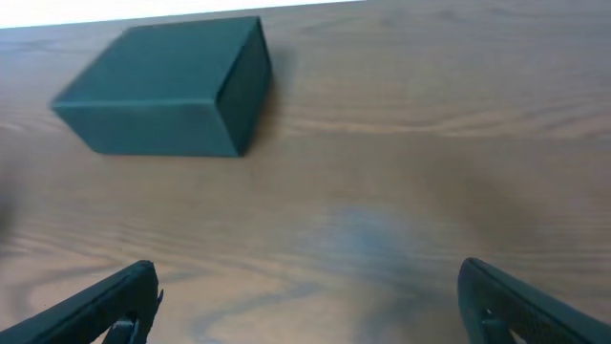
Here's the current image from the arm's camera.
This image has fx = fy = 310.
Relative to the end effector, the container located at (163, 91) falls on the left.
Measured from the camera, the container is 31 centimeters away.
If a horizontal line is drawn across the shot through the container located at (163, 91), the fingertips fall below it.
